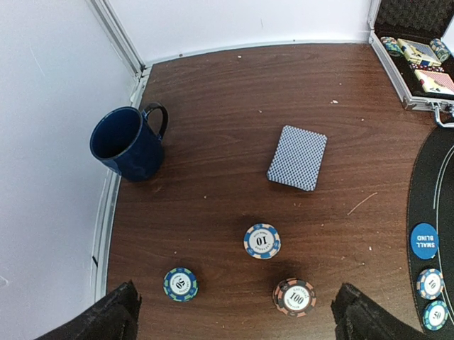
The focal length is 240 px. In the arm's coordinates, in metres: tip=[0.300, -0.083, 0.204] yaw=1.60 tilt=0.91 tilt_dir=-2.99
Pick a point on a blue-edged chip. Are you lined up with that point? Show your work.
Blue-edged chip: pixel (180, 281)
Going straight down, the gripper lands at: (260, 293)
Error right in the picture ≈ -0.093 m
Error up in the picture ≈ 0.013 m
Picture right, in the arm's axes = (cos(yaw), sin(yaw)) = (cos(1.60), sin(1.60)) = (-0.029, 1.000)
Picture up, in the arm's axes = (-sin(yaw), cos(yaw)) = (-1.000, -0.029)
Move = error right * picture right + error up * picture up = -0.093 * (-0.029, 1.000) + 0.013 * (-1.000, -0.029) = (-0.010, -0.093) m
New position = tip + move = (0.300, -0.083) + (-0.010, -0.093) = (0.290, -0.176) m
Length of the move = sqrt((-0.010)^2 + (-0.093)^2) = 0.094 m
Lined up (within 0.02 m)? 0.094 >= 0.02, so no
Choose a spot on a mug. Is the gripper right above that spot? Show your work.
Mug: pixel (133, 162)
Going straight down, the gripper lands at: (260, 293)
Error right in the picture ≈ -0.162 m
Error up in the picture ≈ 0.161 m
Picture right, in the arm's axes = (cos(yaw), sin(yaw)) = (cos(1.60), sin(1.60)) = (-0.029, 1.000)
Picture up, in the arm's axes = (-sin(yaw), cos(yaw)) = (-1.000, -0.029)
Move = error right * picture right + error up * picture up = -0.162 * (-0.029, 1.000) + 0.161 * (-1.000, -0.029) = (-0.156, -0.167) m
New position = tip + move = (0.300, -0.083) + (-0.156, -0.167) = (0.144, -0.250) m
Length of the move = sqrt((-0.156)^2 + (-0.167)^2) = 0.229 m
Lined up (within 0.02 m)? 0.229 >= 0.02, so no
